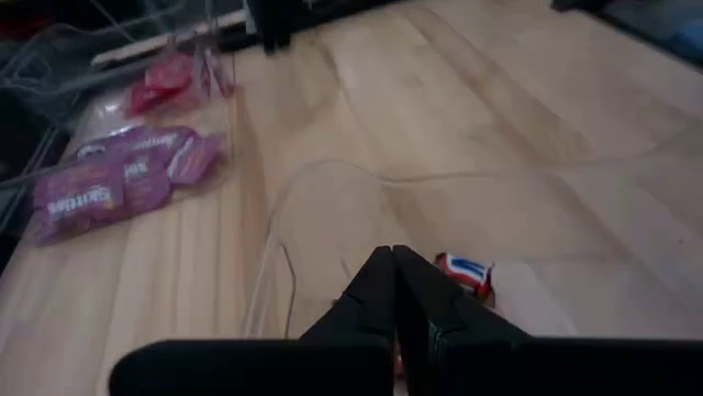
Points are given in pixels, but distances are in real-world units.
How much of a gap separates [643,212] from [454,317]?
0.283m

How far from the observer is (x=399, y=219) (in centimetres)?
30.4

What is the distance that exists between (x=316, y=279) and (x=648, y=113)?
34.1 centimetres

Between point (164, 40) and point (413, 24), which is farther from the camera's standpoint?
point (164, 40)

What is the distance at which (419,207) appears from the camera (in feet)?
1.014

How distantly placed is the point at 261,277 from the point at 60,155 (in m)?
0.388

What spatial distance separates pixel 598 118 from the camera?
0.338 metres

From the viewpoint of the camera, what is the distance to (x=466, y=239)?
279mm

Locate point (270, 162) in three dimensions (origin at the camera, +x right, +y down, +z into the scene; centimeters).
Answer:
(-9.1, -4.2, 38.8)

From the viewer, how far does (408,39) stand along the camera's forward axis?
1.684ft

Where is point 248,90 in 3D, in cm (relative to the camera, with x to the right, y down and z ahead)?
(-14.8, -15.6, 50.0)

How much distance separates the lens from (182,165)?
38.5cm

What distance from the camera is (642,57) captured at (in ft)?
1.266

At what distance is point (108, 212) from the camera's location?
364mm

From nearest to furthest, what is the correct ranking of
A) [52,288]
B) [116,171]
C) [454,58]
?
[52,288], [116,171], [454,58]

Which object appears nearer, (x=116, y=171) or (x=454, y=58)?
(x=116, y=171)

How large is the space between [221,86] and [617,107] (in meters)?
0.480

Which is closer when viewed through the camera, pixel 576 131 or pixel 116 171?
pixel 576 131

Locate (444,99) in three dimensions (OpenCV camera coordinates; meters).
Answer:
(0.102, -0.115, 0.402)

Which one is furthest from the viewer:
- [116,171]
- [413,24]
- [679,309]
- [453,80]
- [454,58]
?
[413,24]

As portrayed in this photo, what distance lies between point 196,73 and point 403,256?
506 millimetres

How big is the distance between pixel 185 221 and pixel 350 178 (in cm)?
17.0

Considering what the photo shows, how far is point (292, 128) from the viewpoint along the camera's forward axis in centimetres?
42.2
